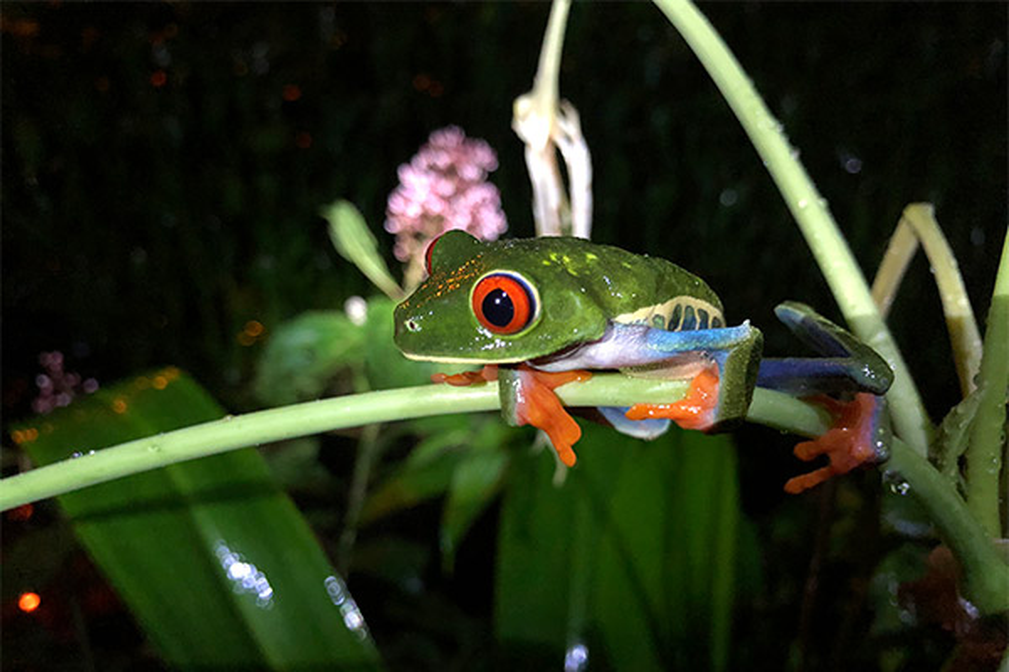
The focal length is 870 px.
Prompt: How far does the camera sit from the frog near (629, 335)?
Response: The frog near (629, 335) sits about 14.2 centimeters away.

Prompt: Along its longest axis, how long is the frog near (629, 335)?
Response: Best guess, 7.8 centimeters.

